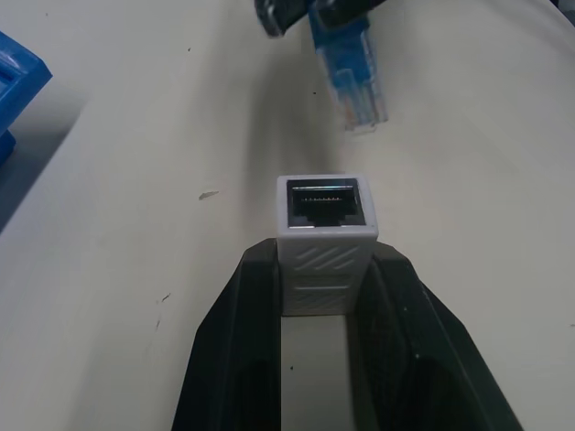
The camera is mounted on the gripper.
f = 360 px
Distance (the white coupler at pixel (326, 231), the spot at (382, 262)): 1.6 centimetres
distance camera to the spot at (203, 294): 10.2 centimetres
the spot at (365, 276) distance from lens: 8.2 centimetres
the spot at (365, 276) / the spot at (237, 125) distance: 9.3 centimetres
